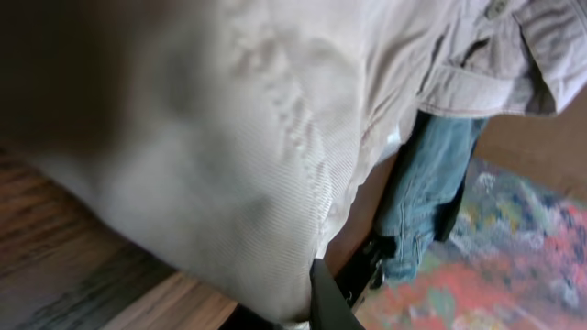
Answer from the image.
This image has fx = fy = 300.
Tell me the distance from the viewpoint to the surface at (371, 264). It's about 12.9 in away.
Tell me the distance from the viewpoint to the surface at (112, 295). It's about 2.6 in away.
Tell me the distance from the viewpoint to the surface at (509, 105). It's about 12.2 in away.
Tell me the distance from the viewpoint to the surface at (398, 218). It's about 12.4 in away.
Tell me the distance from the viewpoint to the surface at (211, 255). It's about 2.4 in away.
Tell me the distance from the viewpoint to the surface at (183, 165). It's about 2.0 in away.
